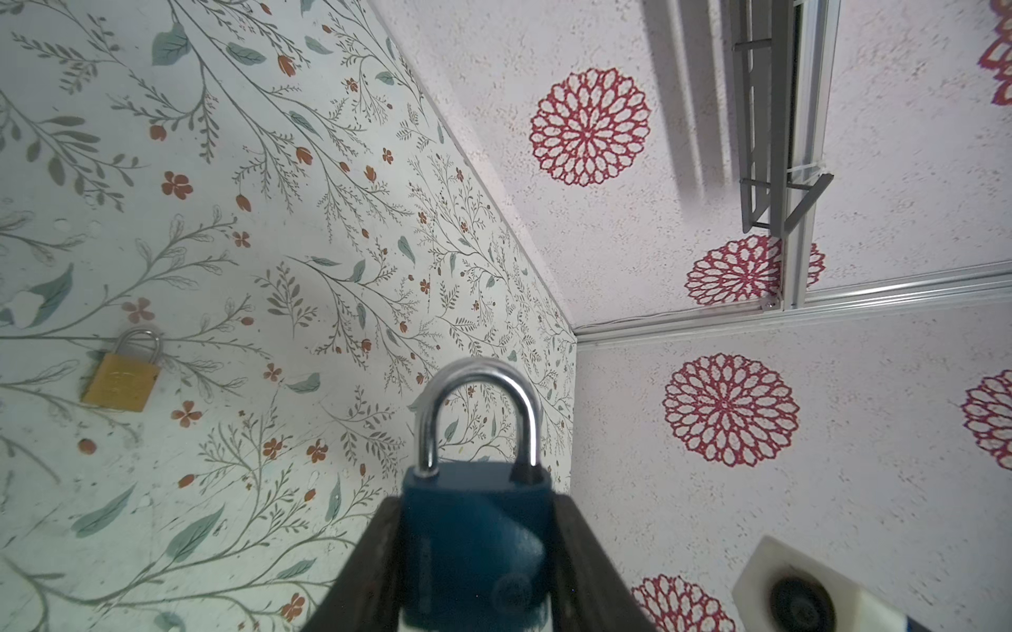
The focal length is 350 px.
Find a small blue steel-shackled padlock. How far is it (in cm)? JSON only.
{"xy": [476, 510], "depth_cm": 8.6}
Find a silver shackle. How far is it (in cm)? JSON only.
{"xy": [469, 369], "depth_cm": 9.1}
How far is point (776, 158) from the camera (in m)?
0.370
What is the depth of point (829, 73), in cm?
38.2
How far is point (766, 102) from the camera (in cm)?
34.9
